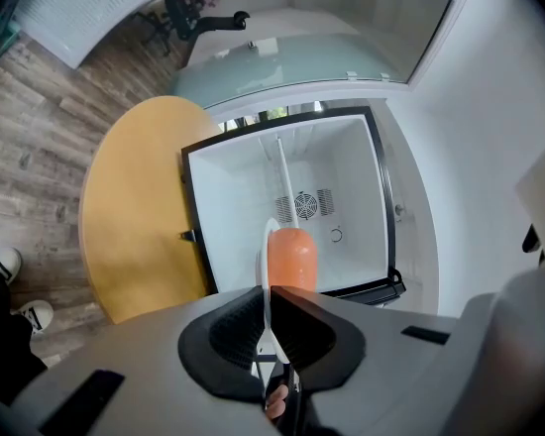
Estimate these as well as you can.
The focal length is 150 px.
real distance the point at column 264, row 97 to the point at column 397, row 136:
48.9 inches
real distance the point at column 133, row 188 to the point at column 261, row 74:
55.6 inches
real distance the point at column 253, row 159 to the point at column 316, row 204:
10.2 inches
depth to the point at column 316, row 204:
19.8 inches
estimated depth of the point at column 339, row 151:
15.9 inches
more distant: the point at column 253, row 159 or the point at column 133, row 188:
The point at column 253, row 159
